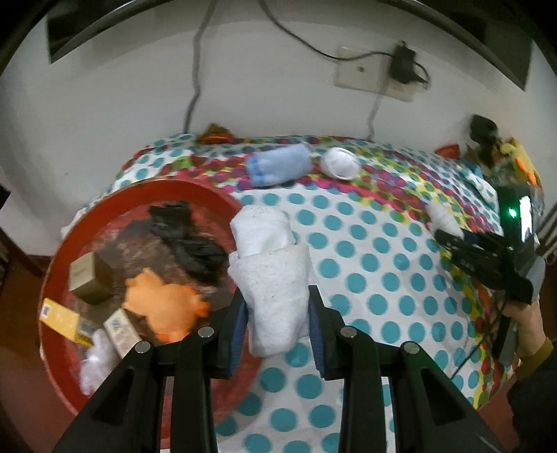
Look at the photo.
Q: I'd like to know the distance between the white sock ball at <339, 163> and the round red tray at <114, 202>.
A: ~13.6 inches
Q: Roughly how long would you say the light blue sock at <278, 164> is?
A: ~3.7 inches
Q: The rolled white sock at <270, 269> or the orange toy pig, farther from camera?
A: the orange toy pig
